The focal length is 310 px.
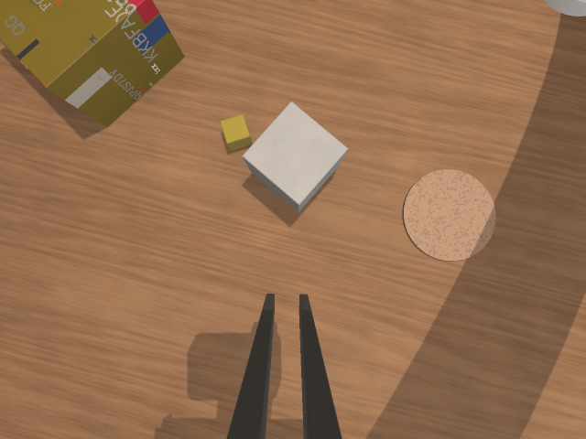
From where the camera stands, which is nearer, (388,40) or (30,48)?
(30,48)

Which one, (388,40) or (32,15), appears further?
(388,40)

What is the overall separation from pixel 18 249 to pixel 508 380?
48.6cm

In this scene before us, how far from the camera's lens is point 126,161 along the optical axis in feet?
1.017

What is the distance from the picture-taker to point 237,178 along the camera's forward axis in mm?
308

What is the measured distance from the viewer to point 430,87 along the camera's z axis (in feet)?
1.036

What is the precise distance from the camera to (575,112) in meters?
0.313

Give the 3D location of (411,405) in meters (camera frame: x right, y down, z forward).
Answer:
(0.111, 0.174, 0.290)

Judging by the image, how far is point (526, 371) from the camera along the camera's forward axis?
0.958 ft

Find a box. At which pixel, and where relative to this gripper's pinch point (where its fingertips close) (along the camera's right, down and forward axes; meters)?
[91,49], offset (-0.152, -0.169, 0.094)

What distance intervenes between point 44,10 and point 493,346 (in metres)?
0.478

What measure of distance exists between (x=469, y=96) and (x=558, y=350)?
26.1 cm

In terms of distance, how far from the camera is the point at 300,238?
0.303 m

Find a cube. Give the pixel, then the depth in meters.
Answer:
(236, 132), 0.289 meters

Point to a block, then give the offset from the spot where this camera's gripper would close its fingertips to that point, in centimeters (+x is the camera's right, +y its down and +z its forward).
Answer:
(294,156), offset (0.4, -8.9, 10.4)

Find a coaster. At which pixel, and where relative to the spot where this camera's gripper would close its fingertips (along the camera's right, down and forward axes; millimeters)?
(449,215), offset (154, -42, 156)

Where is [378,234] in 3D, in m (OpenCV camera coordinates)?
(0.084, 0.015, 0.303)

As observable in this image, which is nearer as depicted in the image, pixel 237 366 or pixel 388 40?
pixel 237 366

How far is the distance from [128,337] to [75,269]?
8.5cm

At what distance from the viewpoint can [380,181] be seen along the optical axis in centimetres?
30.8

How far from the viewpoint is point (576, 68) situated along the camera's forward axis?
31.7 cm
